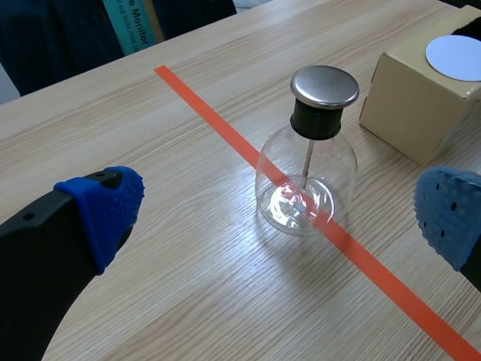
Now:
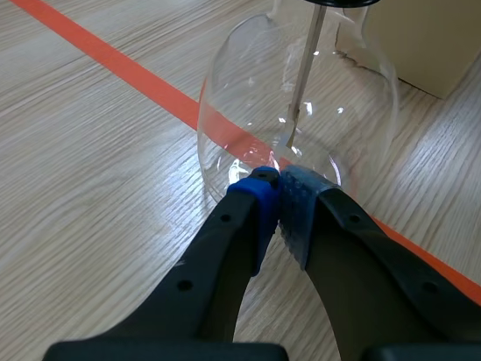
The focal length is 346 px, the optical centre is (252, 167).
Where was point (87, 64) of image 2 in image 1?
[200, 122]
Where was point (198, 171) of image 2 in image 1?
[254, 195]
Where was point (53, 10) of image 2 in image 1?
[183, 83]
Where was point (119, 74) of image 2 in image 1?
[218, 131]
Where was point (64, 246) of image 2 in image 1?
[184, 224]
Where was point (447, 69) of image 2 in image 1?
[423, 148]
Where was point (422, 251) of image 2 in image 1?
[373, 257]
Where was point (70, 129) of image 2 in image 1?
[190, 162]
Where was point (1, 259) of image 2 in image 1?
[156, 226]
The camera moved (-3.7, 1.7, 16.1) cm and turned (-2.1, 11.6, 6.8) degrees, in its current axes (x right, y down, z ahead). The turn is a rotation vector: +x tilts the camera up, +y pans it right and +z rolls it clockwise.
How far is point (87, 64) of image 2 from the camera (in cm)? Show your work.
Same point in image 1: (200, 122)
Lens distortion: small
With the camera's turn undone = (200, 122) rotated by (2.1, -11.6, -6.8) degrees = (119, 117)
Disparity in y = 117 - 64 = 53 px
Pixels from centre = 117 - 167 = -50 px
Depth = (focal length · move down - pixels from centre · move ahead) / disparity = (346 · 1.7 - (-50) · 16.1) / 53 = (588.2 - (-805)) / 53 = 1393.2 / 53 = 26.3 cm
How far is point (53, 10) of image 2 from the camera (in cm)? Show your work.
Same point in image 1: (183, 83)
Lens distortion: small
With the camera's turn undone = (183, 83) rotated by (2.1, -11.6, -6.8) degrees = (94, 77)
Disparity in y = 77 - 10 = 67 px
Pixels from centre = 77 - 167 = -90 px
Depth = (focal length · move down - pixels from centre · move ahead) / disparity = (346 · 1.7 - (-90) · 16.1) / 67 = (588.2 - (-1449)) / 67 = 2037.2 / 67 = 30.4 cm
